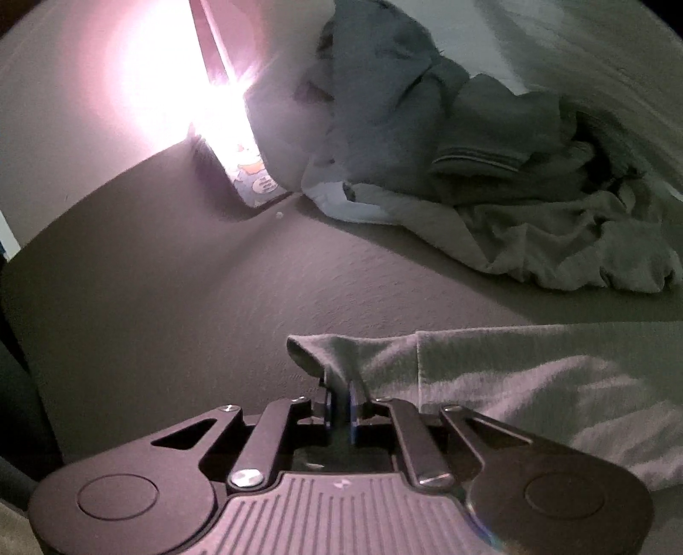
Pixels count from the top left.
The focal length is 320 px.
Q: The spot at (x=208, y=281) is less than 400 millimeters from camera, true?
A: Yep
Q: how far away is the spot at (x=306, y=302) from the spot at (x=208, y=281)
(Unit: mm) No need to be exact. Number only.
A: 96
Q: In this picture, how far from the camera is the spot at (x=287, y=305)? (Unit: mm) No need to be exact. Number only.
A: 222
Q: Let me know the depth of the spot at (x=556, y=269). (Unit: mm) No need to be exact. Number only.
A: 192
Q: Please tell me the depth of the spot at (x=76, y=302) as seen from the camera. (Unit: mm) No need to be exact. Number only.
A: 230
